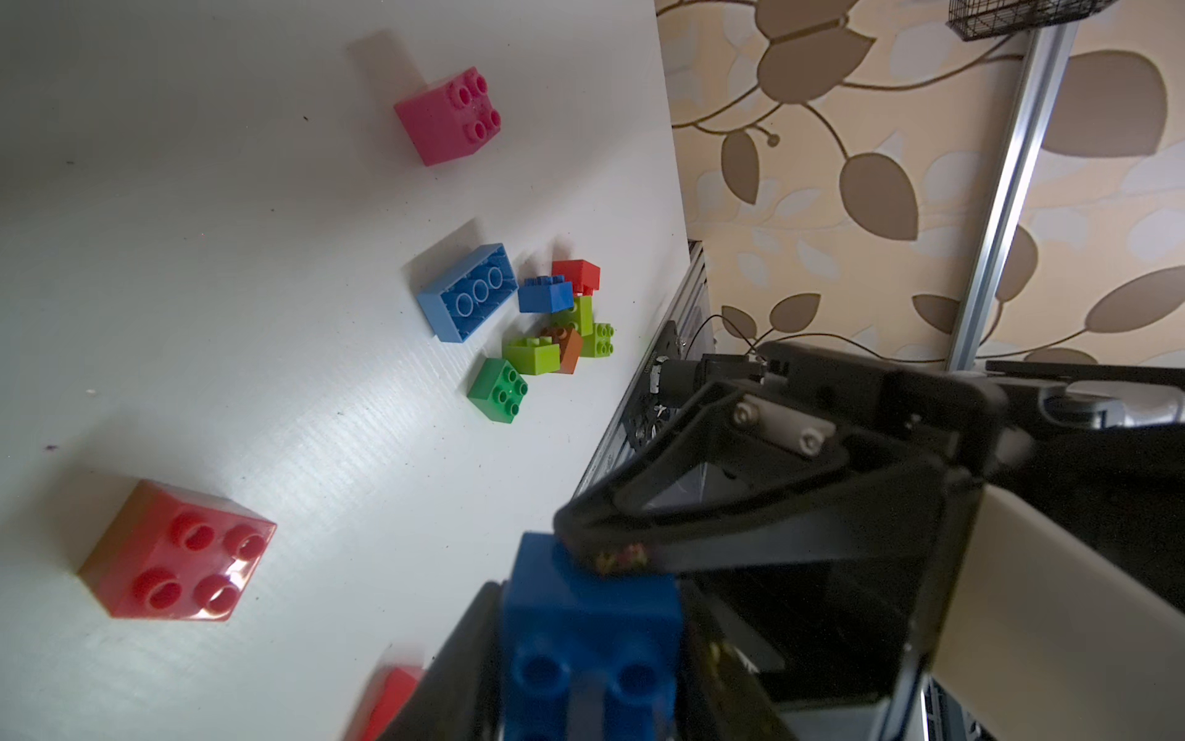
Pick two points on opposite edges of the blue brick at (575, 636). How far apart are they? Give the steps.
Real size ≈ 3.3 cm
Endpoints: (500, 636), (681, 636)
Size in pixels = 681 − 500 = 181 px
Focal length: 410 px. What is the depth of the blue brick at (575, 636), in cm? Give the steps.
Depth = focal length × real size ÷ size in pixels = 410 × 3.3 ÷ 181 = 7.5 cm
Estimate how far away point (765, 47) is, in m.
0.560
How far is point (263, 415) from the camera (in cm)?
17.9
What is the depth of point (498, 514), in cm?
31.7
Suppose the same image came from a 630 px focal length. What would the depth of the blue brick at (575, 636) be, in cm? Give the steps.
Depth = focal length × real size ÷ size in pixels = 630 × 3.3 ÷ 181 = 11.5 cm
